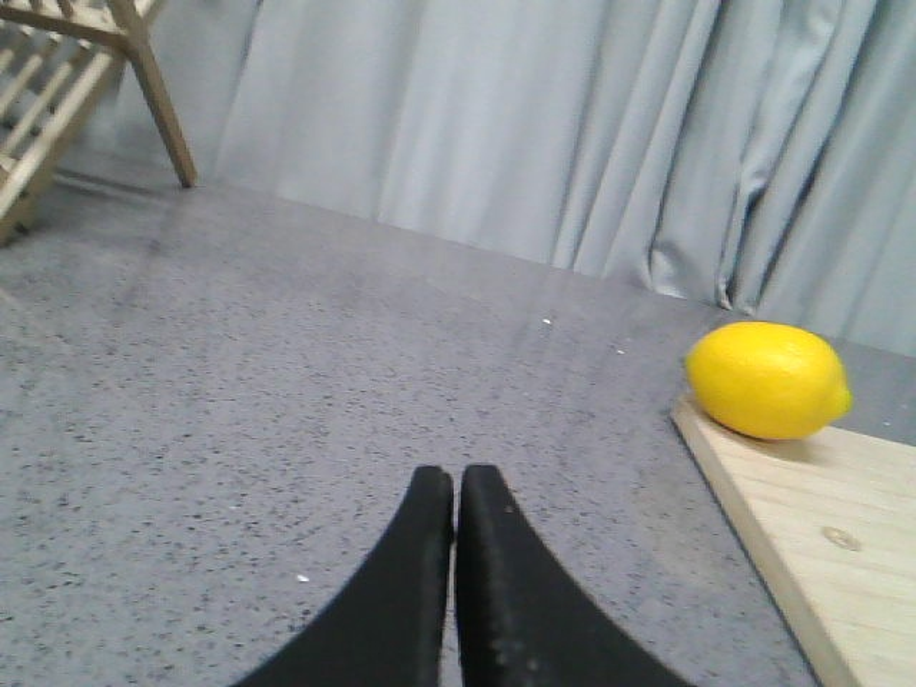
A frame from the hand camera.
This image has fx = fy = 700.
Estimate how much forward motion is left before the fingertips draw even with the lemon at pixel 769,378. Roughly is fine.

About 24 cm.

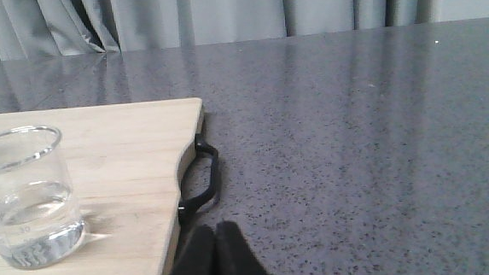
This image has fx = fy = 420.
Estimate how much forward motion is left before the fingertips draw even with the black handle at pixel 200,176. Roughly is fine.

About 19 cm.

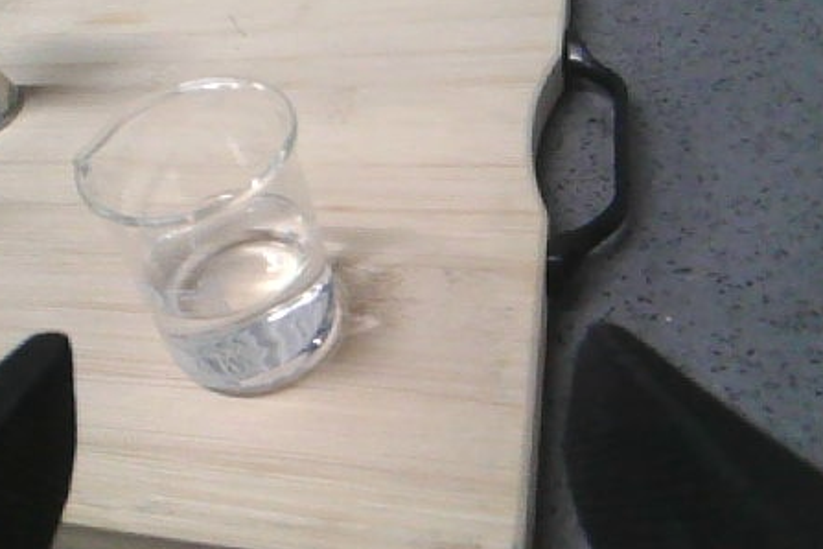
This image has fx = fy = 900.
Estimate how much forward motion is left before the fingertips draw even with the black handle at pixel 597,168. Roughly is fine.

About 16 cm.

